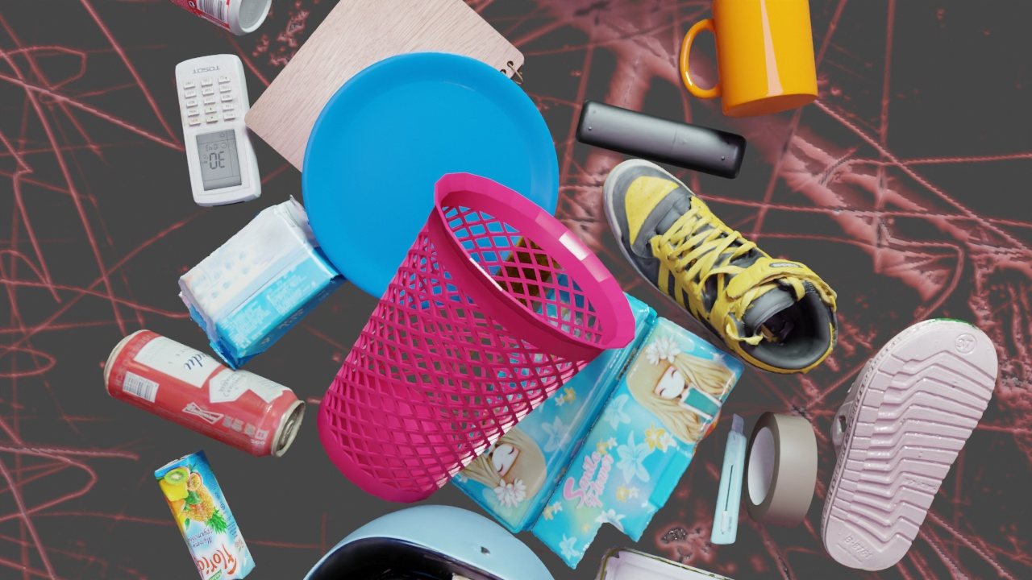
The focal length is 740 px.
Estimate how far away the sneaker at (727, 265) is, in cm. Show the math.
Edge pixels: (602, 195), (831, 352)
Physical span across the line of sight ≈ 23.1 cm
Apparent span = √((831 - 602)² + (352 - 195)²) = 278 px
Depth = focal length × physical span / apparent span = 740 × 23.1 / 278 = 61.5 cm
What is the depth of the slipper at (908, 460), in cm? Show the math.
Edge pixels: (962, 321), (832, 558)
Physical span across the line of sight ≈ 23.5 cm
Apparent span = √((962 - 832)² + (558 - 321)²) = 270 px
Depth = focal length × physical span / apparent span = 740 × 23.5 / 270 = 64.4 cm
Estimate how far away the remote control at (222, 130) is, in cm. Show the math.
Edge pixels: (207, 55), (228, 204)
Physical span across the line of sight ≈ 13.9 cm
Apparent span = √((228 - 207)² + (204 - 55)²) = 150 px
Depth = focal length × physical span / apparent span = 740 × 13.9 / 150 = 68.6 cm
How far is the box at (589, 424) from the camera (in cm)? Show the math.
Edge pixels: (699, 337), (512, 532)
Physical span across the line of sight ≈ 23.3 cm
Apparent span = √((699 - 512)² + (532 - 337)²) = 270 px
Depth = focal length × physical span / apparent span = 740 × 23.3 / 270 = 63.9 cm
